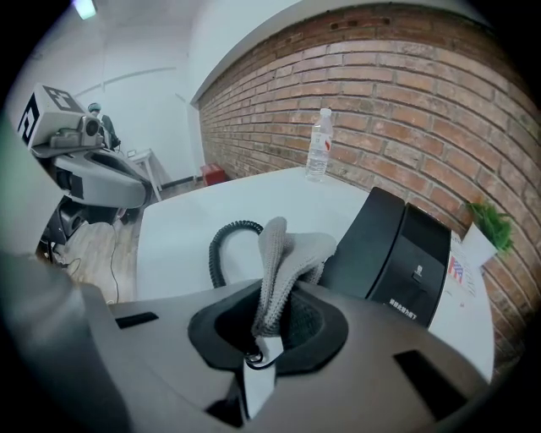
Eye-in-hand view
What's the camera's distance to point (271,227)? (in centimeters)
13 cm
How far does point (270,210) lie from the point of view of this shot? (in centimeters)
27 cm
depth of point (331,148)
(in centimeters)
43 cm
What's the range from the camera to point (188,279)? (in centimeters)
14 cm
